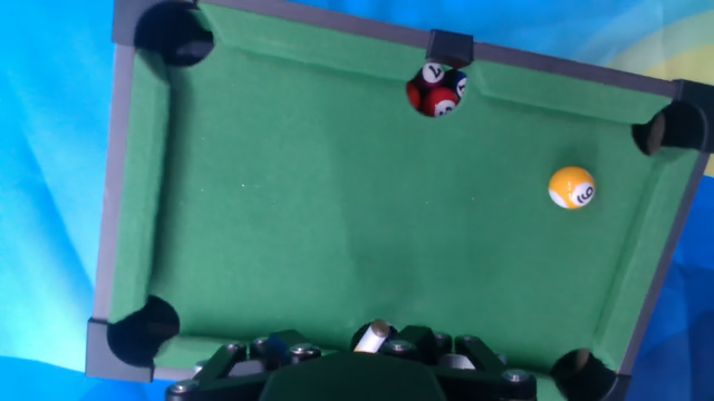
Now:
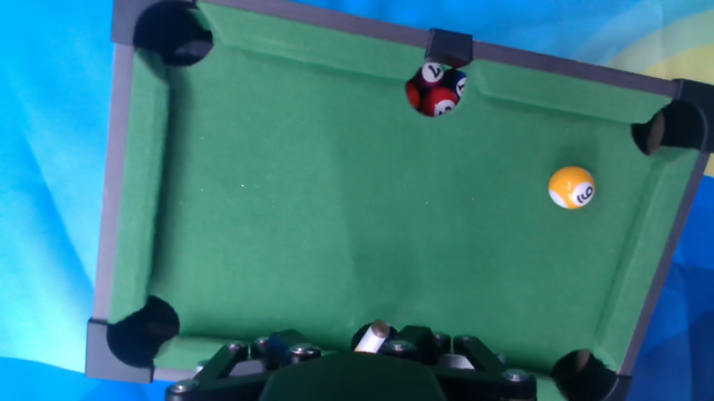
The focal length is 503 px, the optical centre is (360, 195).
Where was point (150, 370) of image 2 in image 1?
[150, 369]
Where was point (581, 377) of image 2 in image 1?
[581, 376]
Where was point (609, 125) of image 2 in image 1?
[610, 125]
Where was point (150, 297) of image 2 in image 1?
[150, 297]
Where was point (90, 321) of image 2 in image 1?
[91, 320]
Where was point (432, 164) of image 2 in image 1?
[432, 164]
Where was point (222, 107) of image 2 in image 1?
[223, 107]
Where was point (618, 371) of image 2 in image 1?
[618, 370]
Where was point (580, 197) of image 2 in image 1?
[580, 197]
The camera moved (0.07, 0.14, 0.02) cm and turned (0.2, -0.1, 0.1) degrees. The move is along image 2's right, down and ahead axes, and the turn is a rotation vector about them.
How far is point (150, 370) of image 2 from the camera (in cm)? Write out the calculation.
Match in image 1: (150, 369)
Lens distortion: small
Without the rotation = (150, 369) rotated by (-0.2, 0.1, -0.1) degrees = (151, 371)
Parallax in x = 151 - 150 = 1 px, too small to triangulate
Estimated depth: about 30.2 cm
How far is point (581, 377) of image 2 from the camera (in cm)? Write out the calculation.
Match in image 1: (581, 376)
Lens distortion: small
Without the rotation = (581, 376) rotated by (-0.2, 0.1, -0.1) degrees = (583, 378)
Parallax in x = 583 - 581 = 2 px, too small to triangulate
Estimated depth: about 37.7 cm
